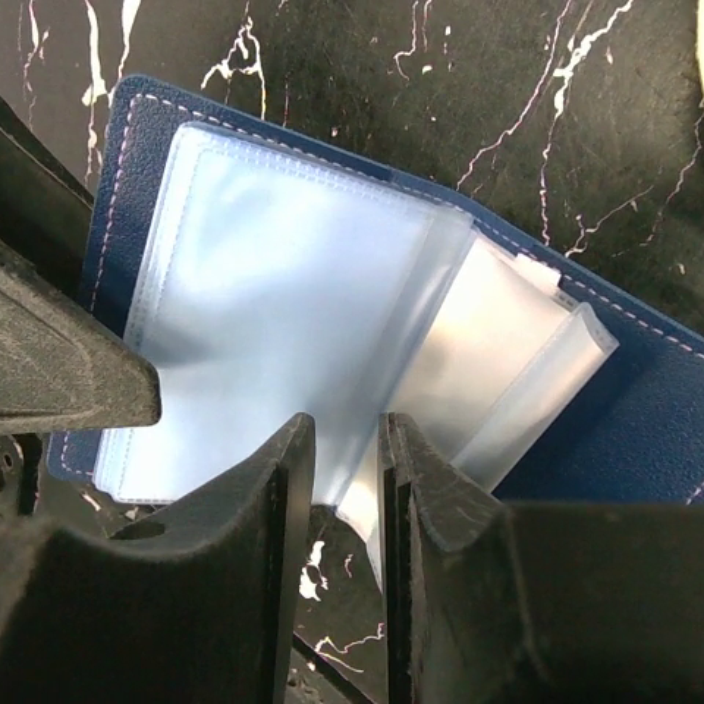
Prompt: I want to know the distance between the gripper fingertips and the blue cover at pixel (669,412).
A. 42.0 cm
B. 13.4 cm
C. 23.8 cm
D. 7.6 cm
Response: D. 7.6 cm

